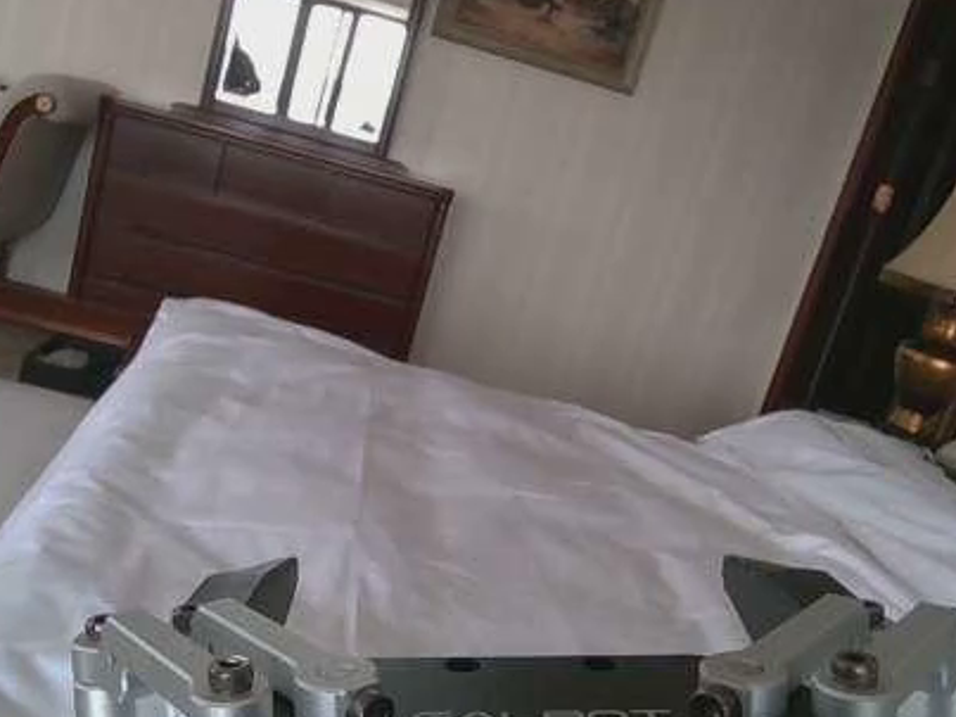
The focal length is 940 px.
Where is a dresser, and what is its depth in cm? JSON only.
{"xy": [202, 207], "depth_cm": 304.5}
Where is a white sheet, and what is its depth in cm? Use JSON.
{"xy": [461, 516], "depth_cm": 109.4}
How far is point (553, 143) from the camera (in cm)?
360.1
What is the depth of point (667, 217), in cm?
372.4
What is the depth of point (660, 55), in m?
3.564
